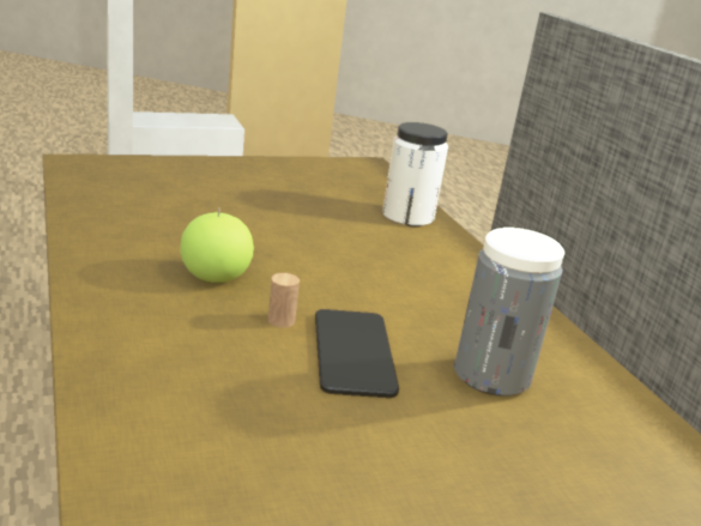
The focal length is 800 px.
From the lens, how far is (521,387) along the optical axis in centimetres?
78.5

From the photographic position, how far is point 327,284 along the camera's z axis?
96.5 cm

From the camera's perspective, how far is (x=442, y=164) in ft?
3.768

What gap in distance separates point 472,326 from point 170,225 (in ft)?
1.564

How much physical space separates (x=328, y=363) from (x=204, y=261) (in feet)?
0.666

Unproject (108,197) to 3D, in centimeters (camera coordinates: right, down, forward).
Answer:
(-34.5, -9.4, 113.0)

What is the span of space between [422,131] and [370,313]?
34.9 cm

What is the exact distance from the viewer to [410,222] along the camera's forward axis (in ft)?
3.817

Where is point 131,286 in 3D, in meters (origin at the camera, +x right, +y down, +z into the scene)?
(-0.249, 0.027, 0.895)

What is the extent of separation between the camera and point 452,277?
1.030m

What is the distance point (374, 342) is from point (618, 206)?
2.027ft

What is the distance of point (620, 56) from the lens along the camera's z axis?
1269mm

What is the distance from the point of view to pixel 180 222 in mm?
1081

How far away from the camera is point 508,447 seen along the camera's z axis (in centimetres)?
71.3

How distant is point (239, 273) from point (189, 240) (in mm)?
69

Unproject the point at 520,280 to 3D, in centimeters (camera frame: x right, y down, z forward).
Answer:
(15.4, 1.7, 72.9)

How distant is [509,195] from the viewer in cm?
157.0
